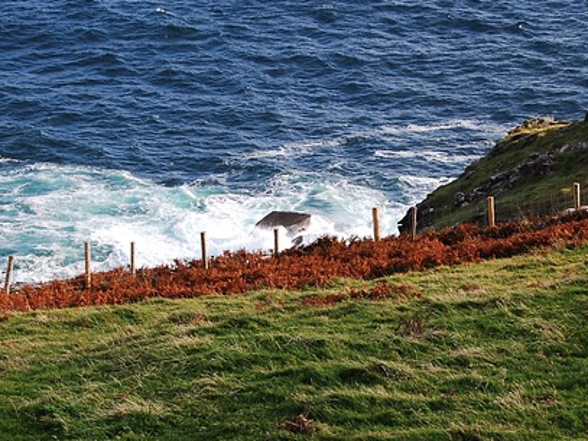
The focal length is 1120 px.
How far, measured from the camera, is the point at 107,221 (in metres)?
71.7

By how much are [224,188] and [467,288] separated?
134ft

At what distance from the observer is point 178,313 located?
3850 cm

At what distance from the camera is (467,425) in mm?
27612

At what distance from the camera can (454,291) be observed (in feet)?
124

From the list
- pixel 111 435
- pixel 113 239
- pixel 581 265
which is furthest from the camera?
pixel 113 239

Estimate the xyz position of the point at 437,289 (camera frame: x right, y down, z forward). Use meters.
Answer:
(4.89, 2.38, 38.54)

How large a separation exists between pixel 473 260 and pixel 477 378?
14.2m

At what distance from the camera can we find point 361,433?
90.9 ft

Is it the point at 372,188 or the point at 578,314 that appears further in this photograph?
the point at 372,188

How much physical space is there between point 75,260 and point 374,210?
75.0 feet

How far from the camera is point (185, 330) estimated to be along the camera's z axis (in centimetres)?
3527

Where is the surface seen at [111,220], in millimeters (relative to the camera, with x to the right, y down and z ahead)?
(-11772, 0, 72065)

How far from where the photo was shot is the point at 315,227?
231 feet

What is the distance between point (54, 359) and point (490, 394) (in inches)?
521

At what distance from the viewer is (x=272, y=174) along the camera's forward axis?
79502 millimetres

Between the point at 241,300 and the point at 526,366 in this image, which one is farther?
the point at 241,300

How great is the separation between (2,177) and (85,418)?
52.1m

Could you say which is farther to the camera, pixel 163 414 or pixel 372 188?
pixel 372 188

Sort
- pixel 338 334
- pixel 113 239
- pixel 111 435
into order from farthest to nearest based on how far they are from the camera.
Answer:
pixel 113 239 → pixel 338 334 → pixel 111 435

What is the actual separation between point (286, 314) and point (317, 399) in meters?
7.87

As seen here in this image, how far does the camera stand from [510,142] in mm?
65874

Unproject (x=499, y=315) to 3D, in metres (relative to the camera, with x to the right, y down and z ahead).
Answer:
(6.28, 2.92, 34.52)
